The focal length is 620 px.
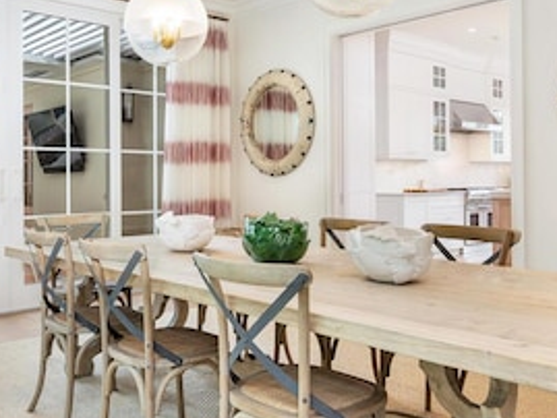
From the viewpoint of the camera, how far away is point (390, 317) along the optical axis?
1.56m

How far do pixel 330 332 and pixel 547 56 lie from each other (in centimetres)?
293

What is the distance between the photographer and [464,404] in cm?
188

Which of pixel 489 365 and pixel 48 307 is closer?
pixel 489 365

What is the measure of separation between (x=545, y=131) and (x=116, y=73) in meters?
3.45

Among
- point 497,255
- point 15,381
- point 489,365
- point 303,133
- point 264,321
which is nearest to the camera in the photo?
point 489,365

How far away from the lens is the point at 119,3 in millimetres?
5222

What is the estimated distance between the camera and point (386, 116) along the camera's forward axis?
679 cm

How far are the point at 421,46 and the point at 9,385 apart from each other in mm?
5844

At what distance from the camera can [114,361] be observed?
2.35 metres

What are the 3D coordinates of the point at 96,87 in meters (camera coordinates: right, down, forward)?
(-1.56, -1.04, 5.19)

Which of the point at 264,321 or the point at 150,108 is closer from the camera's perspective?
the point at 264,321

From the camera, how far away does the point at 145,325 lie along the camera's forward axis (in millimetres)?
2121

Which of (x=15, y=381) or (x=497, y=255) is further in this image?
(x=15, y=381)

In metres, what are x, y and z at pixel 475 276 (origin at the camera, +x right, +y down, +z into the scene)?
(0.67, 0.23, 2.13)

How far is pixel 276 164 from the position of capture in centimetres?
565

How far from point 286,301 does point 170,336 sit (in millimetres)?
1015

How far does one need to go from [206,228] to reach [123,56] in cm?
311

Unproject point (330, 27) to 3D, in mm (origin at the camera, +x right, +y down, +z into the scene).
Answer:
(431, -1528, 5147)

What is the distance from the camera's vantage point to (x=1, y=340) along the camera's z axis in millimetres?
3989

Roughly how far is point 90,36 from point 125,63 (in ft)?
1.28

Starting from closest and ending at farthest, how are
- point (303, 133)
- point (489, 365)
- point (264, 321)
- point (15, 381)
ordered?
point (489, 365) < point (264, 321) < point (15, 381) < point (303, 133)

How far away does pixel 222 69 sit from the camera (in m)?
5.83
